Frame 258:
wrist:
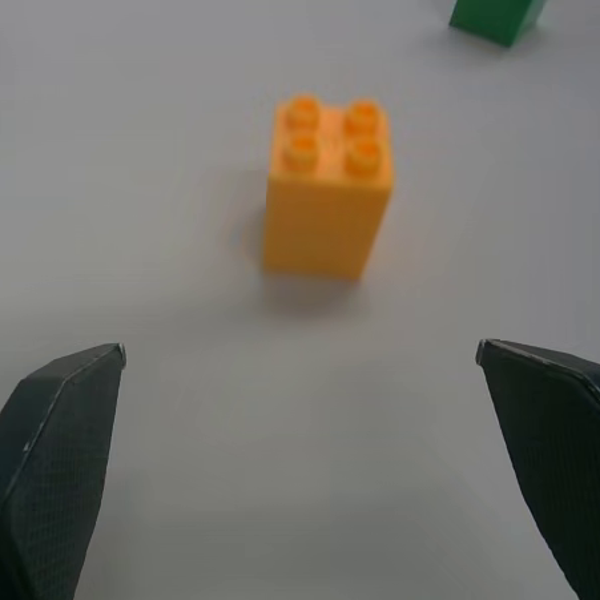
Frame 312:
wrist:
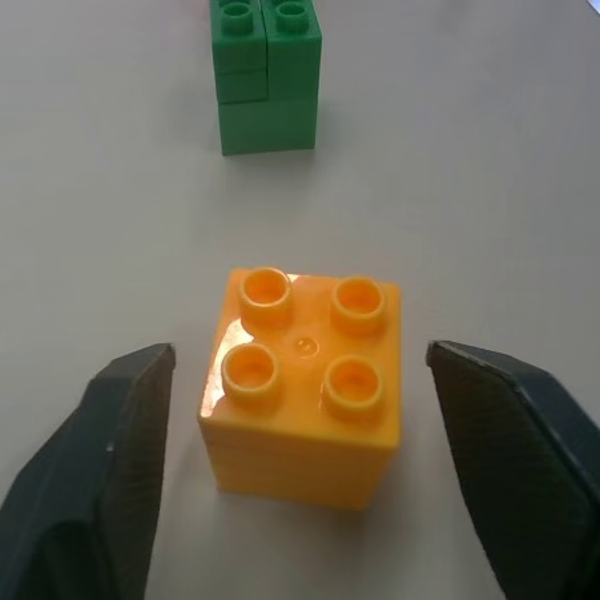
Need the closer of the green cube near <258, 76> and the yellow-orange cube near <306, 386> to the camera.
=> the yellow-orange cube
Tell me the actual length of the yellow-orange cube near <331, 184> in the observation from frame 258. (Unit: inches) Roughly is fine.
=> 2 inches
